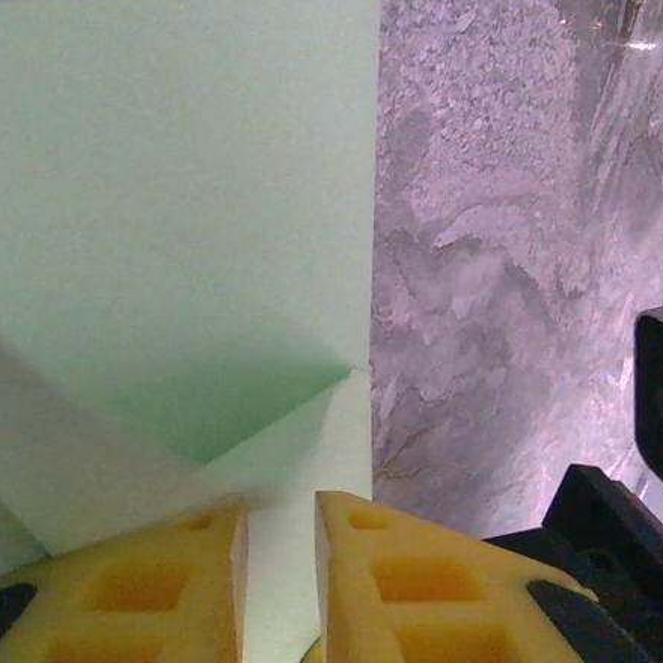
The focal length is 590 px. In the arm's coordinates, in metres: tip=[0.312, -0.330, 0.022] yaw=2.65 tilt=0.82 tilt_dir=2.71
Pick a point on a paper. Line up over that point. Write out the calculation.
Paper: at (82, 211)
Spot straight below the gripper: (258, 511)
Gap right in the image ≈ -0.024 m
Gap up in the image ≈ 0.054 m
Image right, in the arm's axes = (cos(yaw), sin(yaw)) = (cos(2.65), sin(2.65)) = (-0.882, 0.472)
Image up, in the arm's axes = (-sin(yaw), cos(yaw)) = (-0.472, -0.882)
Move = gap right × image right + gap up × image up = -0.024 × (-0.882, 0.472) + 0.054 × (-0.472, -0.882) = (-0.004, -0.059) m
New position = tip + move = (0.312, -0.330) + (-0.004, -0.059) = (0.308, -0.389) m
Distance to move = √((-0.004)² + (-0.059)²) = 0.059 m
Already lined up (within 0.02 m)? 0.059 ≥ 0.02, so no
